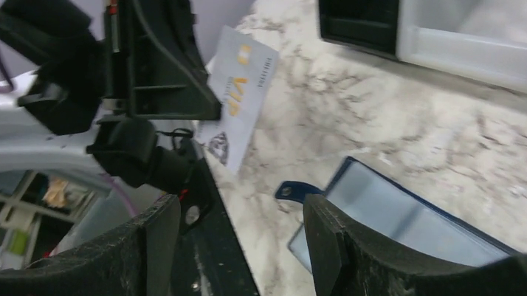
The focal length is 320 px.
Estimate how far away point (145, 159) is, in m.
0.430
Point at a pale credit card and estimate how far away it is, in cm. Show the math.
Pixel: (244, 61)
Endpoints: (213, 155), (252, 39)
Size in pixels = √((252 - 213)² + (155 - 39)²) = 122 px
Actual size ≈ 8.2 cm
Distance = focal length · actual size / size in pixels = 320 · 8.2 / 122 = 21.5 cm
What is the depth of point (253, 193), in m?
0.390
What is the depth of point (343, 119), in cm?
33.5
